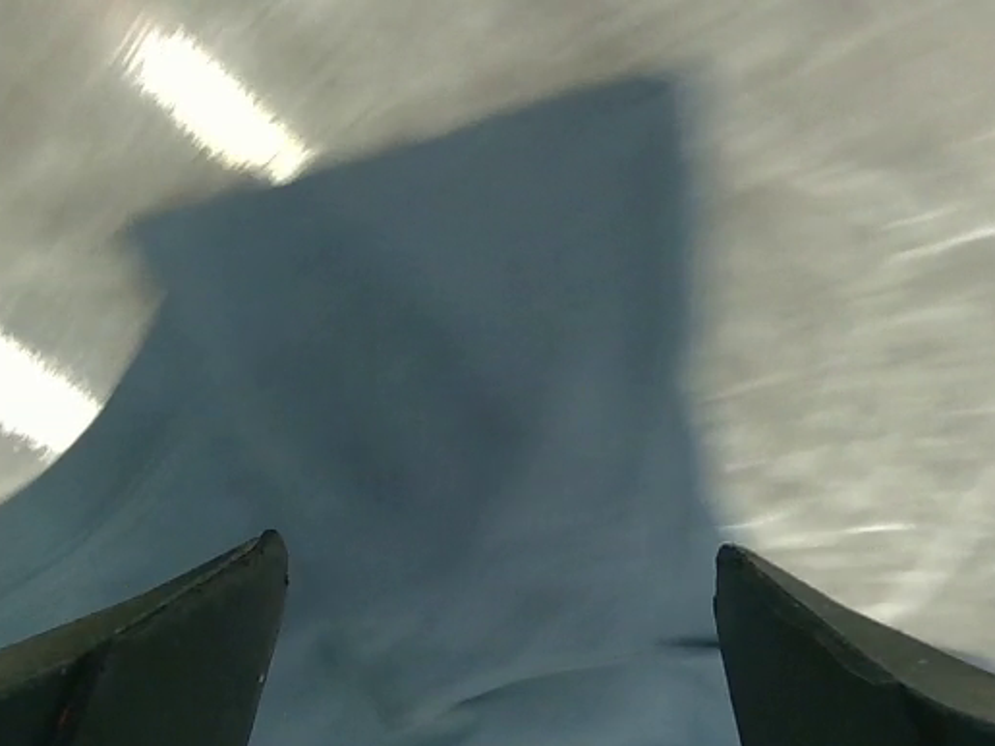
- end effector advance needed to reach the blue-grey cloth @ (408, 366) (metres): 0.12
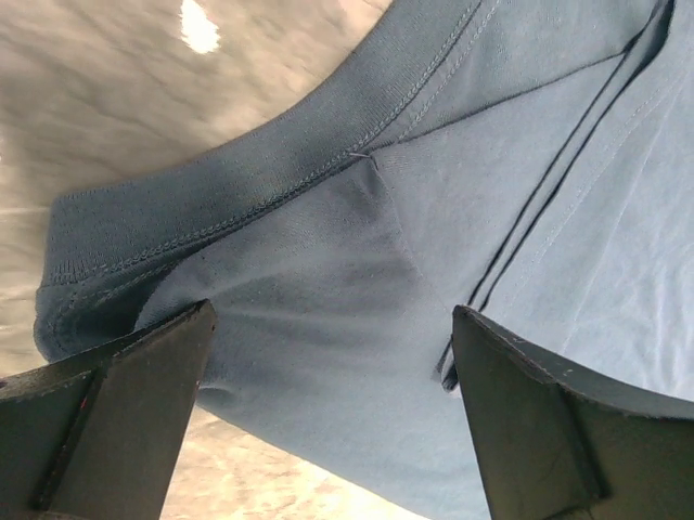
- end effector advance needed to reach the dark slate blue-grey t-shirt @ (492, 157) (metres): 0.06
